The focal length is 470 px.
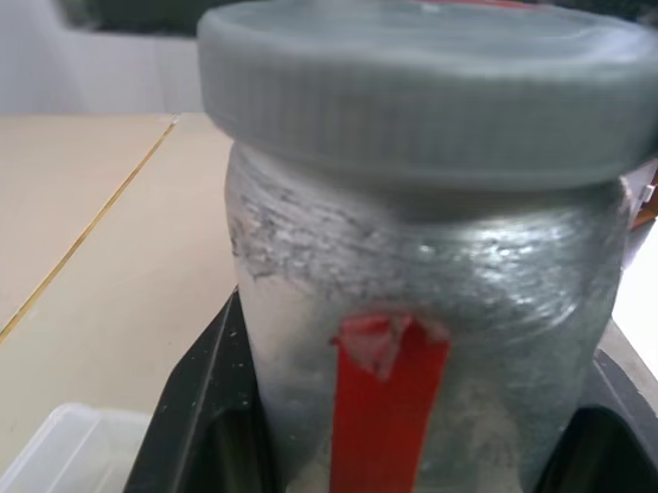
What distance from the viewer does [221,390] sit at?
62mm

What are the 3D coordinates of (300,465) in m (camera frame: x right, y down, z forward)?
(-0.004, 0.030, 0.063)

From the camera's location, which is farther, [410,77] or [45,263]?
[45,263]

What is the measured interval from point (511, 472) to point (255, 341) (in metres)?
0.038

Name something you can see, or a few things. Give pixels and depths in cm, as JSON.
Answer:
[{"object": "jar", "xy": [416, 317], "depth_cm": 5.7}]

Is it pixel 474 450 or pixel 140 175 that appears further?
pixel 140 175

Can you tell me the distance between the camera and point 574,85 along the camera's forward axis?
0.147ft

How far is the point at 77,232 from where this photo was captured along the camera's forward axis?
36.6cm

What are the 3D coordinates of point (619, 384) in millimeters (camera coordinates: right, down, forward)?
(41, 19, 64)

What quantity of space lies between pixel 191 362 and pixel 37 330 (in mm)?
268

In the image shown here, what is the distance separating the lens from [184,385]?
2.47 inches

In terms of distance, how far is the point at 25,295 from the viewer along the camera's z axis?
30.6cm

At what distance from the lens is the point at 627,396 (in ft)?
0.205

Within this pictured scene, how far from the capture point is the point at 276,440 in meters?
0.064

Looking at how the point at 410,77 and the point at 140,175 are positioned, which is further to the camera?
the point at 140,175

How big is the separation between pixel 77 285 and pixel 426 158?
0.323m

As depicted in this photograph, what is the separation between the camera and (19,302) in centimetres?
30.0

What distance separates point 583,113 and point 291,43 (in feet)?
0.101
